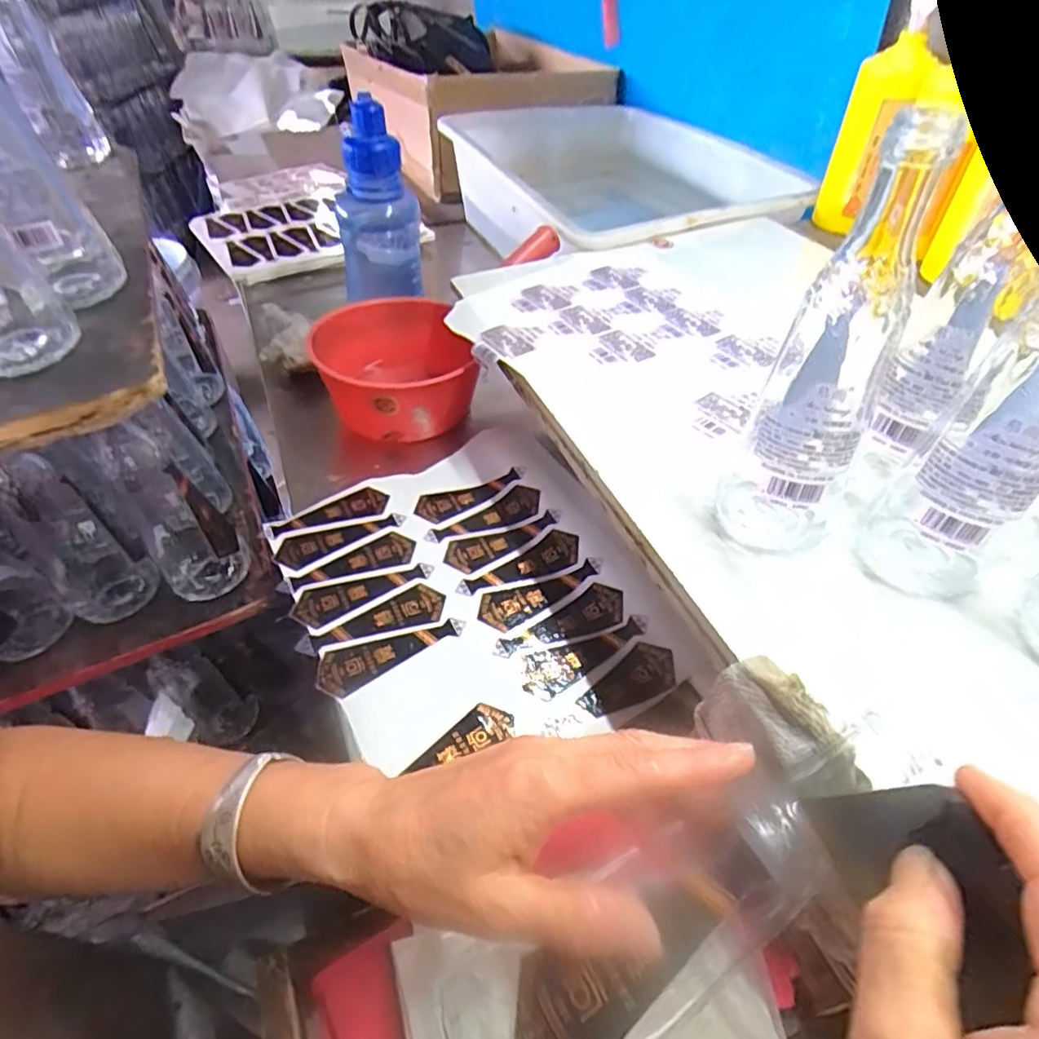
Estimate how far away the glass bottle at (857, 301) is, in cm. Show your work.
Edges: (928, 105), (755, 551)
Real size ≈ 24.2 cm
Size in the image = √((928 − 755)² + (551 − 105)²) = 478 px
Focal length ≈ 600 px
Distance from the camera = focal length × real size / size in the image = 600 × 24.2 / 478 = 30.4 cm
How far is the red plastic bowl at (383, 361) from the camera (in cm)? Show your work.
Edges: (312, 363), (479, 365)
Real size ≈ 17.0 cm
Size in the image = √((479 − 312)² + (365 − 363)²) = 167 px
Distance from the camera = focal length × real size / size in the image = 600 × 17.0 / 167 = 61.1 cm
